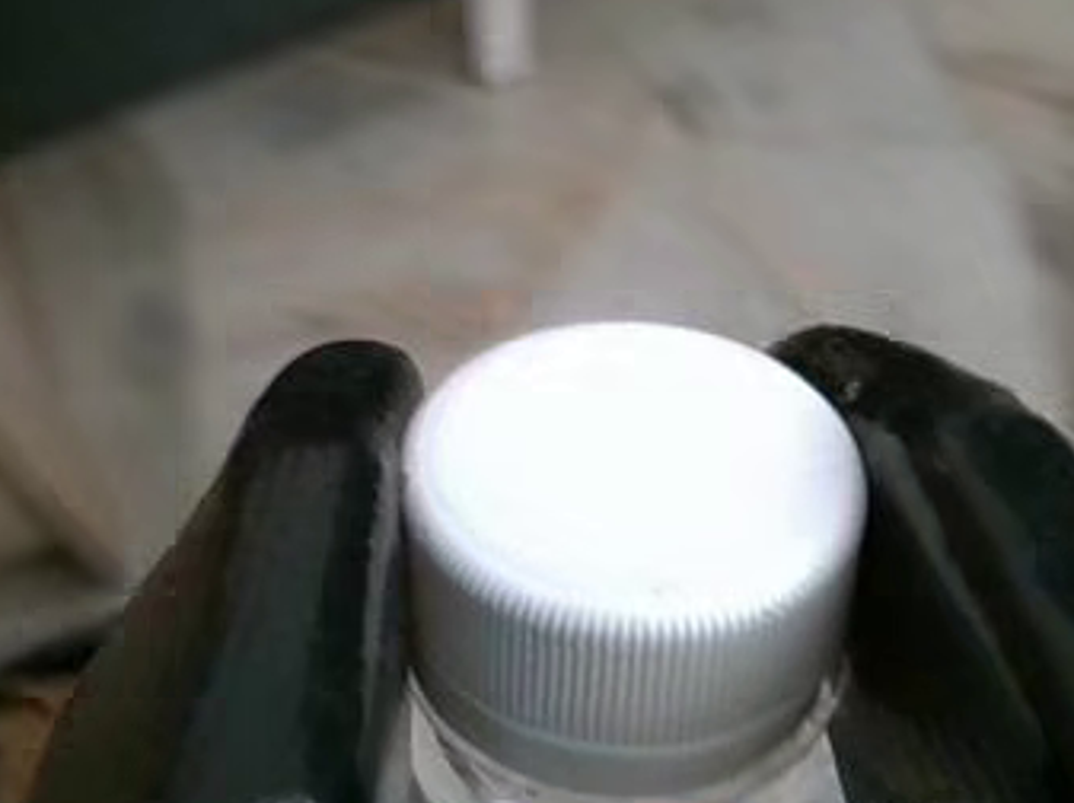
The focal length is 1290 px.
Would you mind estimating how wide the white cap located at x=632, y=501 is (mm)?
Approx. 25 mm.
